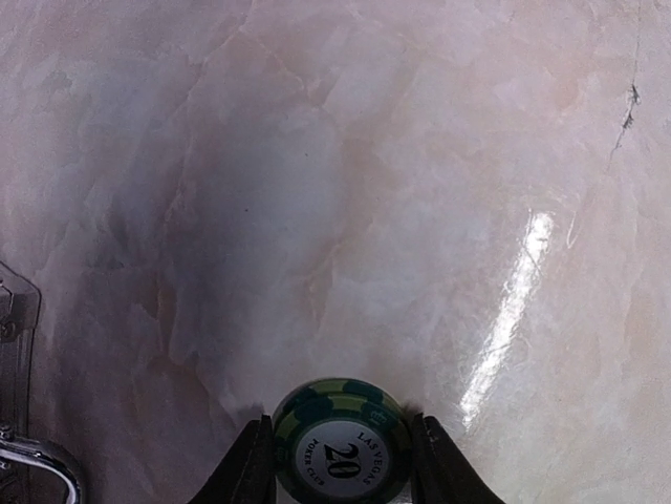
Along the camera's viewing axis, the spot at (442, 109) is 10.0cm out.
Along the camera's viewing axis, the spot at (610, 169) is 9.5cm out.
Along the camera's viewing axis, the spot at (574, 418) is 9.2cm out.
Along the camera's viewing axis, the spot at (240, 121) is 10.5cm out.
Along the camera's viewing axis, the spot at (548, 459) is 9.1cm out.
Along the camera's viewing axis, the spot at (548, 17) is 9.9cm out.
